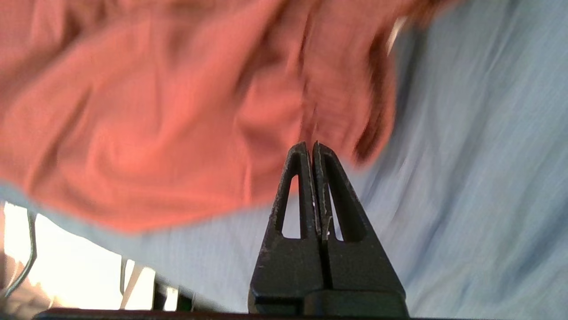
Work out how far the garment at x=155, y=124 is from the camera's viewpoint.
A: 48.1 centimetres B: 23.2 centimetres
B
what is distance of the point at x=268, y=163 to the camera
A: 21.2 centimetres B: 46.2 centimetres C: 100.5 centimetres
A
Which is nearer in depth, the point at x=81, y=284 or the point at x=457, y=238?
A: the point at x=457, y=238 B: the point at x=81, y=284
A
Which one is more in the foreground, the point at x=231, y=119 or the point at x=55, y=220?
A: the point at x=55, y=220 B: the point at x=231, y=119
B
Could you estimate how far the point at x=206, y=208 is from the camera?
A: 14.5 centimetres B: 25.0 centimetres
B
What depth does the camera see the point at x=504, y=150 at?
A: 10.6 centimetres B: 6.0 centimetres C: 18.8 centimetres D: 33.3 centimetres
C
